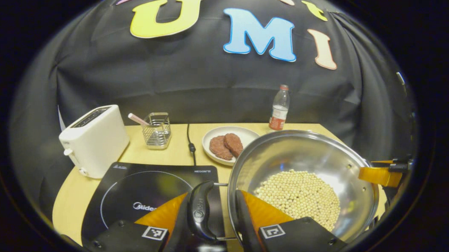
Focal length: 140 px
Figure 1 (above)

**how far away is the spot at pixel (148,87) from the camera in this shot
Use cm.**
47.4 cm

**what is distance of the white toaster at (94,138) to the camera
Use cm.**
22.2 cm

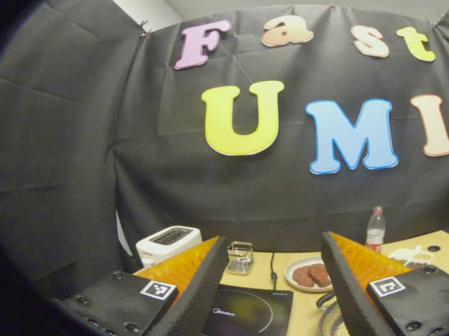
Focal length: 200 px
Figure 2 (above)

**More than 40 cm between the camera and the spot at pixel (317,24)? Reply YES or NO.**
YES

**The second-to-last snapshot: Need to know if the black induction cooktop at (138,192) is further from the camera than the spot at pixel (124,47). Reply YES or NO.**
NO

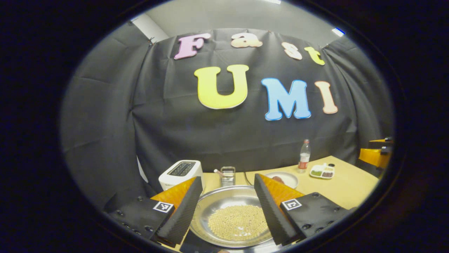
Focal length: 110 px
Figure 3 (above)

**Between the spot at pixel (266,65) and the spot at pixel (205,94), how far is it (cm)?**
48.3 cm

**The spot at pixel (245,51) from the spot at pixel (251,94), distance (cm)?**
42.5 cm

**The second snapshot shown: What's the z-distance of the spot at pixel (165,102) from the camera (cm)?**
87.8 cm

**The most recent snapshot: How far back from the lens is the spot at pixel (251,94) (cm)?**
63.2 cm

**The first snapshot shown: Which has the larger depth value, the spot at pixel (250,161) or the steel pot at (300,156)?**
The steel pot at (300,156)

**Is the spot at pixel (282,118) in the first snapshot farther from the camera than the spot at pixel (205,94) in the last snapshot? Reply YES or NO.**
NO

